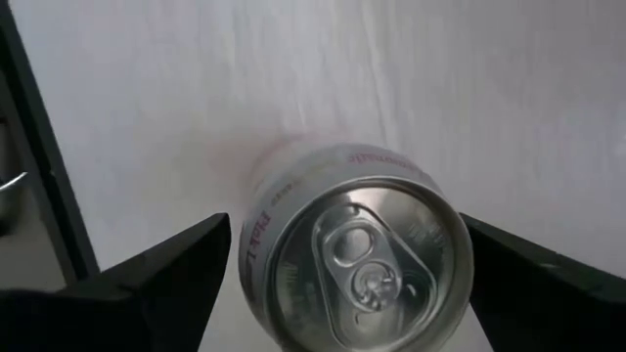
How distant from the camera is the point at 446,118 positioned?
21.5 cm

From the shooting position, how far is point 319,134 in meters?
0.204

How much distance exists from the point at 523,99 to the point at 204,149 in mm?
220

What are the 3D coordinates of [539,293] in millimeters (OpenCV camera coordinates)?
(50, 26, 69)

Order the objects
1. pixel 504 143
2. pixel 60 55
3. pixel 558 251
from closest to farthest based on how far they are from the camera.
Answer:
pixel 60 55 < pixel 504 143 < pixel 558 251

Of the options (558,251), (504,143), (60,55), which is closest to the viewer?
(60,55)

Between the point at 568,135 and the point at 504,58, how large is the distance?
0.078 metres

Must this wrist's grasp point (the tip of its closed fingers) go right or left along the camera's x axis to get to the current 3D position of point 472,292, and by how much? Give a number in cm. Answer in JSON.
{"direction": "right", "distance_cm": 3.7}

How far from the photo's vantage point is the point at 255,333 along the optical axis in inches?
8.58

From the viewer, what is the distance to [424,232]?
86 millimetres

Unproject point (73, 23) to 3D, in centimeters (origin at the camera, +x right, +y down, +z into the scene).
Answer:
(-13.3, -8.5, 17.4)

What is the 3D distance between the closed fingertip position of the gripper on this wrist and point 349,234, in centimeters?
2.8

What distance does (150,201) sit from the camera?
19.5 cm

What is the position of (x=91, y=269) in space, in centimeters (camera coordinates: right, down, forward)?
(-13.8, 5.8, 19.6)

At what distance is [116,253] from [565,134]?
0.320m

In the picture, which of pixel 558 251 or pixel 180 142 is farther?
pixel 558 251

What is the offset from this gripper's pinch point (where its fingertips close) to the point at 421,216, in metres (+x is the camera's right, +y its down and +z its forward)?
(0.019, -0.008, -0.024)

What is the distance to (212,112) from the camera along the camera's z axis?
193 mm

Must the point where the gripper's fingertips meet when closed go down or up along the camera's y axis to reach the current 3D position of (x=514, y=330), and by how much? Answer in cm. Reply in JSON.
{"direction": "down", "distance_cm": 2.0}

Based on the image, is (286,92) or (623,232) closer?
(286,92)

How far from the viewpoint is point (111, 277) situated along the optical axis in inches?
2.53

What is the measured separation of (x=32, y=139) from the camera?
0.179m

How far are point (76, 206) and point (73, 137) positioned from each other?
0.042 metres

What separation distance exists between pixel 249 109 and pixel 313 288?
13.9 centimetres

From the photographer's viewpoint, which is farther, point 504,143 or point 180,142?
point 504,143

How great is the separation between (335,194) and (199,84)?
0.144 m

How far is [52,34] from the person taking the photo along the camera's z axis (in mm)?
174
